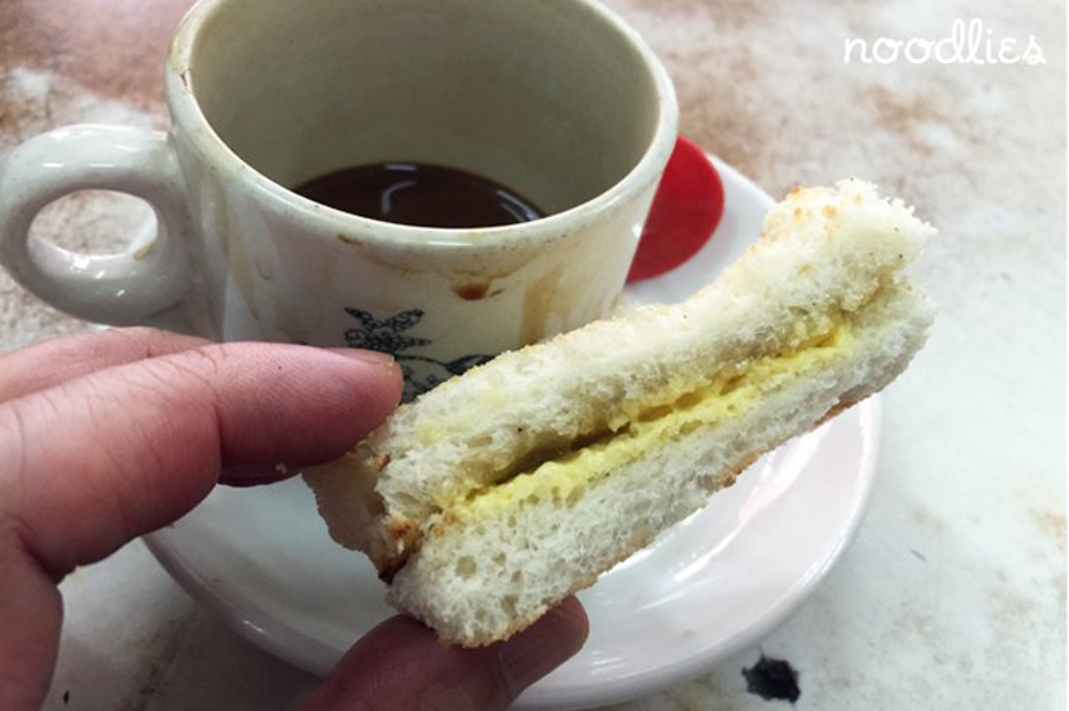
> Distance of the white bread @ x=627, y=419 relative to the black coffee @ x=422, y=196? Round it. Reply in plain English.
approx 3 in
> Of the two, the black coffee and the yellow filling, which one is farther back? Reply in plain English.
Looks like the black coffee.
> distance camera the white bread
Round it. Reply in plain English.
The camera is 9 in from the white bread.
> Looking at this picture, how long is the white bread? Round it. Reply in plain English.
4 in.
